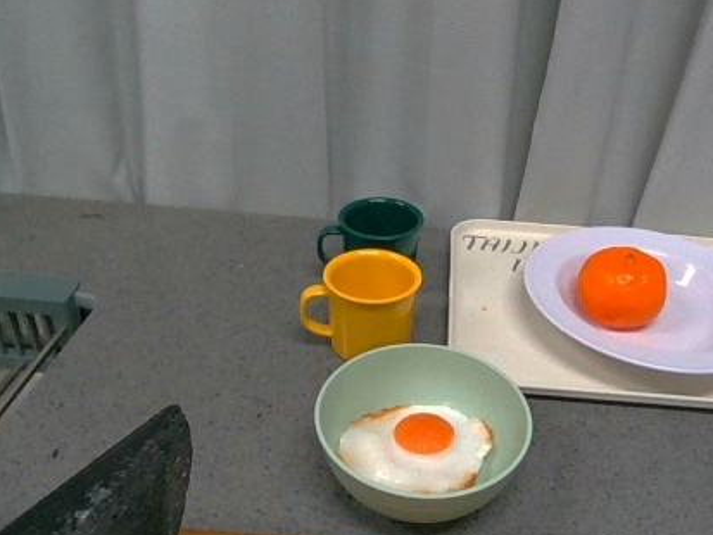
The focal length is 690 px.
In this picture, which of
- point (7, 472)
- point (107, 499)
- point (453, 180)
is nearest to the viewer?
point (107, 499)

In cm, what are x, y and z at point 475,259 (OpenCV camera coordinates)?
(12.2, -0.7, 69.5)

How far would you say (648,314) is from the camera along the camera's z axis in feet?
1.84

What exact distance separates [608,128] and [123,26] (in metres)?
0.49

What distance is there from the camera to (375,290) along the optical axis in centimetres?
56.6

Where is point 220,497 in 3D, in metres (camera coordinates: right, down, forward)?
(-0.085, 0.144, 0.430)

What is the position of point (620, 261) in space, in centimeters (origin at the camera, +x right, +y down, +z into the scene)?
(22.4, -0.5, 57.0)

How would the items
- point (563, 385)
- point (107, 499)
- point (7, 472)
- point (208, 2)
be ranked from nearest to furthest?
1. point (107, 499)
2. point (7, 472)
3. point (563, 385)
4. point (208, 2)

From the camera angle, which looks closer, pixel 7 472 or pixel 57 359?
pixel 7 472

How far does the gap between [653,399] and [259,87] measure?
0.47 m

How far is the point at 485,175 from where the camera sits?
2.338 feet

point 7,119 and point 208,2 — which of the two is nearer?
point 208,2

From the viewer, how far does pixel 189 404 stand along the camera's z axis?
508 mm

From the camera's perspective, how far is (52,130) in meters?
0.76

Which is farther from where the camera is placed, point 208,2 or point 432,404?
point 208,2

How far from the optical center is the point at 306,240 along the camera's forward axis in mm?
733

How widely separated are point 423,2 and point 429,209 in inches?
8.29

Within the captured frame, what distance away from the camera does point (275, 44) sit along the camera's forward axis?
0.68m

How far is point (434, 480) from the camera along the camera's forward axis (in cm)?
41.1

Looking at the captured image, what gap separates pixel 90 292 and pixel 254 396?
0.729ft

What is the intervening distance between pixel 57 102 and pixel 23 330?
0.25 meters

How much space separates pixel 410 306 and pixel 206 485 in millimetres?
198

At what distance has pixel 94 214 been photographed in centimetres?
78.1
